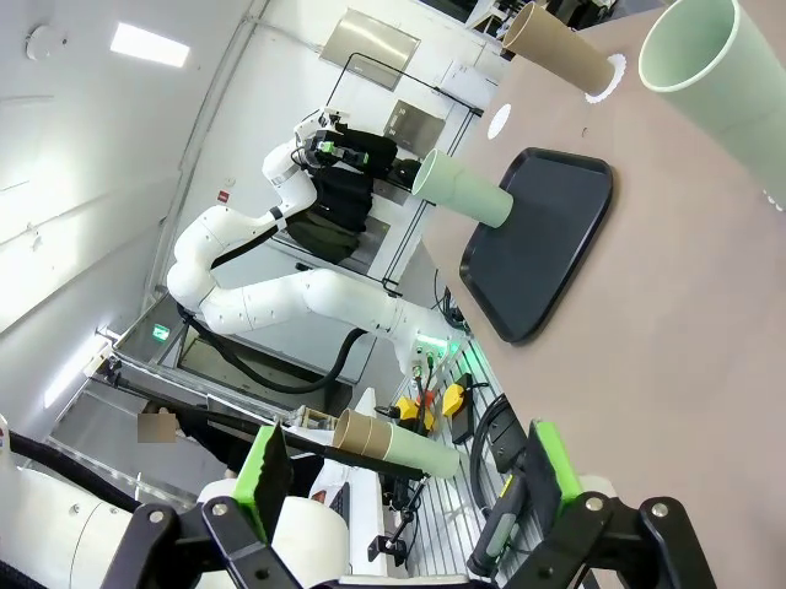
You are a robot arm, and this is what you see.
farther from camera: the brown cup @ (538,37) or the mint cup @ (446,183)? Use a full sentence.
Comparing the brown cup @ (538,37) with the mint cup @ (446,183), the object at greater depth is the mint cup.

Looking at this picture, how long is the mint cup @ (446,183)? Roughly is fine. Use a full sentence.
The longest measurement of the mint cup @ (446,183) is around 0.17 m.

